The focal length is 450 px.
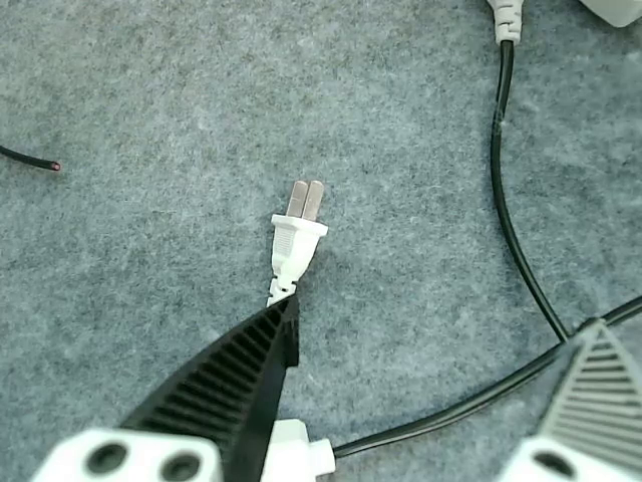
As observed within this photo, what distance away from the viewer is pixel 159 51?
208mm

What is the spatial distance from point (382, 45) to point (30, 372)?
0.20m

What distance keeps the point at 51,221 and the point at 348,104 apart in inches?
5.42

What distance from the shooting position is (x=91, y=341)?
0.606 ft

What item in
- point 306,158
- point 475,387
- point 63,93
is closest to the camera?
point 475,387

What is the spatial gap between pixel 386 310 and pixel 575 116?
0.11 metres

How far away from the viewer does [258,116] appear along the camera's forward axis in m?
0.20

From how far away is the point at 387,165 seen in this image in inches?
7.24

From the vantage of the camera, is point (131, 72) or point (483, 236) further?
point (131, 72)

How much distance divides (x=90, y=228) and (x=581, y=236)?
19.7 cm

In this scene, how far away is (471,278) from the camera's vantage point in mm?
172

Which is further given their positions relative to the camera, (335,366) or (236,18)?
(236,18)

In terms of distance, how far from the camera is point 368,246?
179 millimetres

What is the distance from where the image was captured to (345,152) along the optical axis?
0.19m

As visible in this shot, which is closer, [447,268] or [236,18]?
[447,268]

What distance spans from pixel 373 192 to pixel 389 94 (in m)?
0.04

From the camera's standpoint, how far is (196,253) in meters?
0.19

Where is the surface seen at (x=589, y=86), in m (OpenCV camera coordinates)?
(0.107, -0.061, 0.181)

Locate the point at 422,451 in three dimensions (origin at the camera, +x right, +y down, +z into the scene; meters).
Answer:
(0.037, 0.075, 0.163)

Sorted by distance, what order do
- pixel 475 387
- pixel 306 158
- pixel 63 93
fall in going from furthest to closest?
1. pixel 63 93
2. pixel 306 158
3. pixel 475 387

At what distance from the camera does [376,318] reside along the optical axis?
0.567ft

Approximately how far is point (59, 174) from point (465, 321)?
18.3cm

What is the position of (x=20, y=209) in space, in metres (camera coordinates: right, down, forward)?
(-0.132, -0.014, 0.200)
